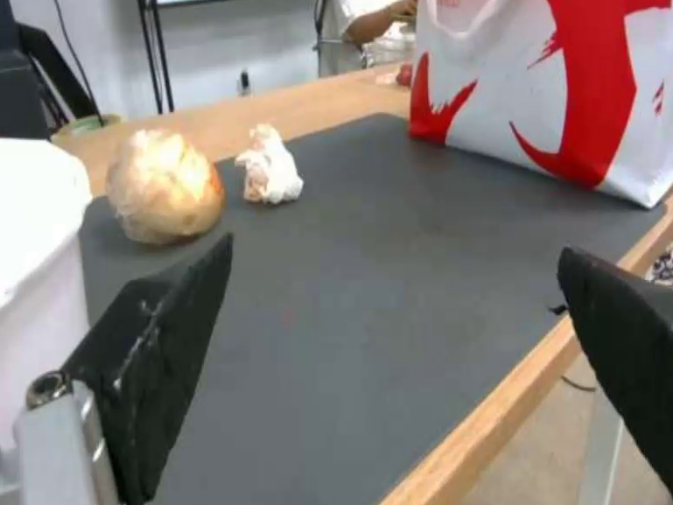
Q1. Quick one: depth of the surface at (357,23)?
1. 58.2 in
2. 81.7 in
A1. 2. 81.7 in

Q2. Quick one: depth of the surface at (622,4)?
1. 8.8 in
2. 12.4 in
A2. 2. 12.4 in

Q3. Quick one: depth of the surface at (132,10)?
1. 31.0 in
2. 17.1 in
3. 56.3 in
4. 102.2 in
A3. 4. 102.2 in

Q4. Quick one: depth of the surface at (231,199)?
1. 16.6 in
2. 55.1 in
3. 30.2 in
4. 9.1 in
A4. 1. 16.6 in

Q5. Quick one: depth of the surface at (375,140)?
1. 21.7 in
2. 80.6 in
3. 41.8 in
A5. 1. 21.7 in

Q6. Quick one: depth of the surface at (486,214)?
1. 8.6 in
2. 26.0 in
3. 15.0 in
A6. 3. 15.0 in

